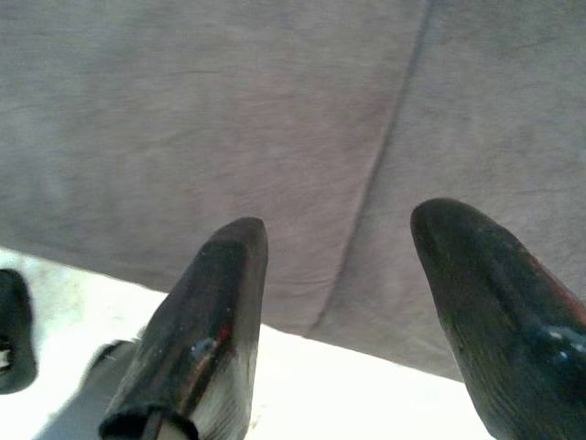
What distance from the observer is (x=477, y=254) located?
6.9 cm

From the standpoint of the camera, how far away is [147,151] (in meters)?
0.199

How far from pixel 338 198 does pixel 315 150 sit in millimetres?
32

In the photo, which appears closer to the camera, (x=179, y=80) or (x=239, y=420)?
(x=239, y=420)

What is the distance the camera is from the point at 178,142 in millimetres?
200

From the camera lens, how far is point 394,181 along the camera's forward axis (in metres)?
0.224

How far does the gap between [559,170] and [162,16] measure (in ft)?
0.784

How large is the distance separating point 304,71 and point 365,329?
0.580 feet

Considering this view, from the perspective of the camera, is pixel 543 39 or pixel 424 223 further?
pixel 543 39

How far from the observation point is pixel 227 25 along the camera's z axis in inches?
7.66

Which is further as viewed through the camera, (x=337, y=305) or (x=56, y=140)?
(x=337, y=305)

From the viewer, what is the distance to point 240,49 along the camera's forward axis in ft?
0.646

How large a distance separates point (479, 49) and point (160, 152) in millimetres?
195

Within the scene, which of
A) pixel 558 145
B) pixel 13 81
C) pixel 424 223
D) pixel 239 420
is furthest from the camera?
pixel 558 145

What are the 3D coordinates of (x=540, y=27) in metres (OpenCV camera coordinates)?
(0.147, -0.108, 0.217)

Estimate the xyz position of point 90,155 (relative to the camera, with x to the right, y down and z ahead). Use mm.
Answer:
(-108, -30, 196)

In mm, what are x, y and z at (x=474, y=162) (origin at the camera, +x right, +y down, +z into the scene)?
(109, -29, 219)

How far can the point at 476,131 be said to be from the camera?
0.218 meters

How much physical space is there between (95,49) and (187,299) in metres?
0.178

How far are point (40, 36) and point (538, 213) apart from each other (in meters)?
0.289

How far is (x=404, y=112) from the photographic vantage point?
22.1cm

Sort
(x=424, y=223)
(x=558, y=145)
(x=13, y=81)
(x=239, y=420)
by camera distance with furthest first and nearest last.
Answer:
1. (x=558, y=145)
2. (x=13, y=81)
3. (x=424, y=223)
4. (x=239, y=420)

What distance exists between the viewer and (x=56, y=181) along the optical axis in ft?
0.656
